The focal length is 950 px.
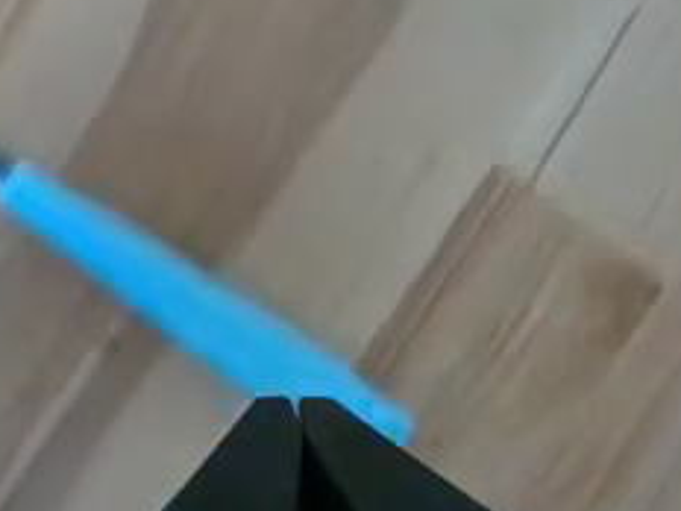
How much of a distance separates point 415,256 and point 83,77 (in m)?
0.07

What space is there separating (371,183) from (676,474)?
87 millimetres

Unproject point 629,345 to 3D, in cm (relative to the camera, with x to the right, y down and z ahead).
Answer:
(5.7, 1.8, 19.8)

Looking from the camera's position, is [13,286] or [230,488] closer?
[230,488]

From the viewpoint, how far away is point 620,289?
0.20 m

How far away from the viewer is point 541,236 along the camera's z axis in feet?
0.63

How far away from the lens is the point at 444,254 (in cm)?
18.9

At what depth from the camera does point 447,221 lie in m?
0.19

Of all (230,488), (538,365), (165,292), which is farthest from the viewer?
(538,365)

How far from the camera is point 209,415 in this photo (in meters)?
0.18

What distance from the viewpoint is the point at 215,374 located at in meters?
0.18

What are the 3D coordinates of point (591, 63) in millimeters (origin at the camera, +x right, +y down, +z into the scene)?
(47, -37, 191)

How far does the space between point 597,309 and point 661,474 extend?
0.123ft

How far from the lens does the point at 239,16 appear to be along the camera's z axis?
0.18 meters

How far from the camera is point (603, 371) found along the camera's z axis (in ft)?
0.65

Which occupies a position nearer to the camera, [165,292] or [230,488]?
[230,488]

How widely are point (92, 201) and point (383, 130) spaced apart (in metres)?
0.06

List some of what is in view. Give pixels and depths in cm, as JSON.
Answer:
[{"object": "blue-handled spoon", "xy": [4, 183], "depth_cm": 16.7}]
